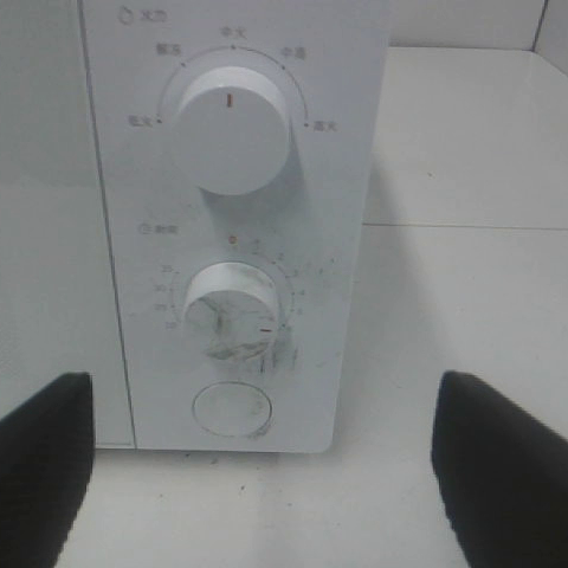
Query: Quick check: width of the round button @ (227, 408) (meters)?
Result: about 0.035 m
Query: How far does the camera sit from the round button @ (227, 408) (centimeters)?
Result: about 26.7 cm
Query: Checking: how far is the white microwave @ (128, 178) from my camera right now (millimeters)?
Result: about 206 mm
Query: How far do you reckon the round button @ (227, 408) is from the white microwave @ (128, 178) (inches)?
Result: about 4.6 in
